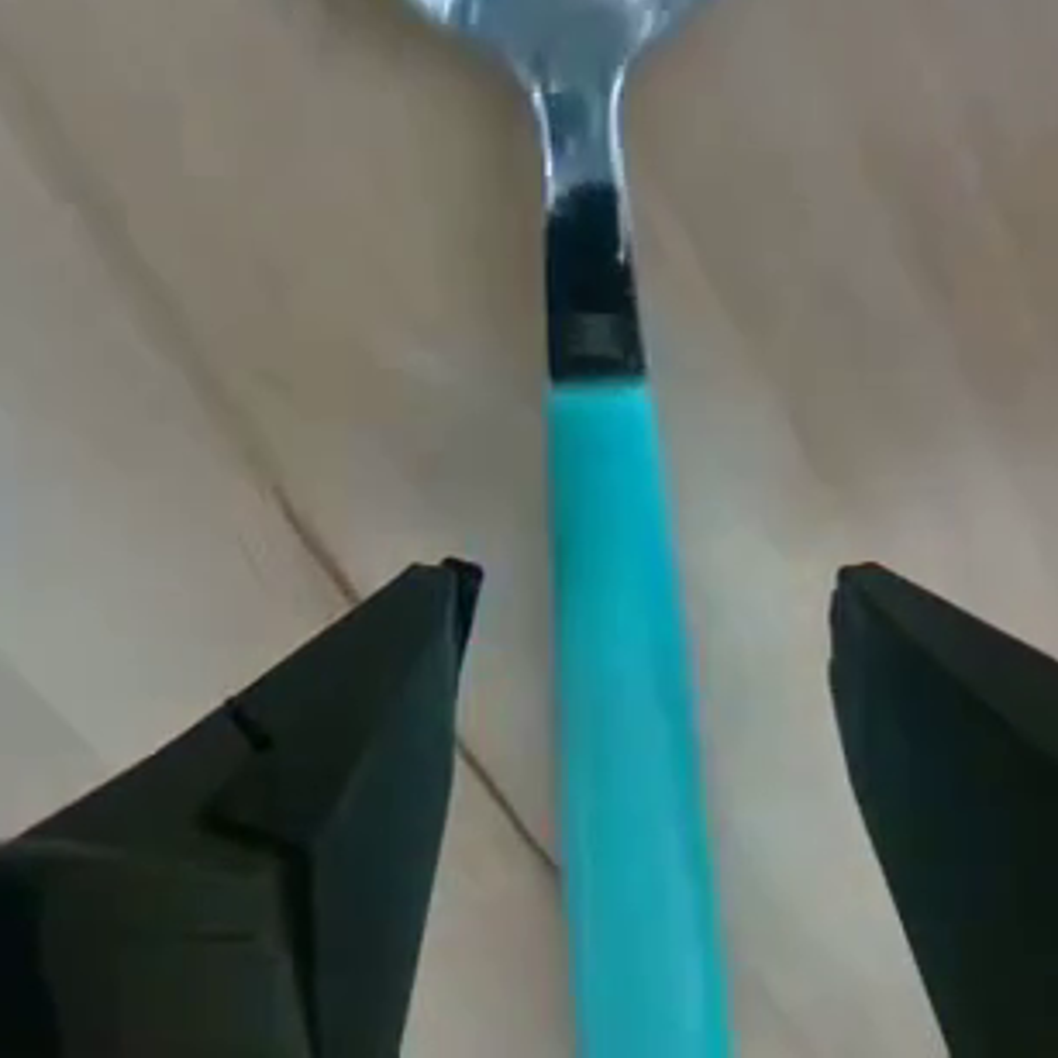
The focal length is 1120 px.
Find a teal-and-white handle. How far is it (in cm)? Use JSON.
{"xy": [632, 811], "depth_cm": 12.2}
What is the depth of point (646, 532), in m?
0.115
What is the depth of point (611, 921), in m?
0.125
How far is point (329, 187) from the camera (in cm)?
11.2
